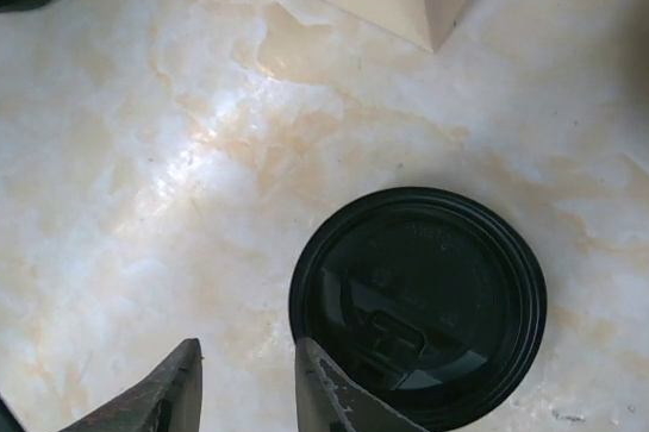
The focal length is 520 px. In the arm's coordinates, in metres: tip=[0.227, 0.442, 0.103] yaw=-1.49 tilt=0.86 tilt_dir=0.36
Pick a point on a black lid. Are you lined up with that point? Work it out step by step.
Black lid: at (418, 285)
Where the gripper would land if lowered vertically: (300, 321)
Gap right in the picture ≈ 0.046 m
Gap up in the picture ≈ 0.015 m
Picture right, in the arm's axes = (cos(yaw), sin(yaw)) = (cos(-1.49), sin(-1.49)) = (0.081, -0.997)
Picture up, in the arm's axes = (-sin(yaw), cos(yaw)) = (0.997, 0.081)
Move = gap right * picture right + gap up * picture up = 0.046 * (0.081, -0.997) + 0.015 * (0.997, 0.081) = (0.019, -0.045) m
Target = tip + move = (0.227, 0.442) + (0.019, -0.045) = (0.246, 0.397) m
Length of the move = sqrt(0.019^2 + (-0.045)^2) = 0.049 m
Lined up (within 0.02 m)? 0.049 >= 0.02, so no
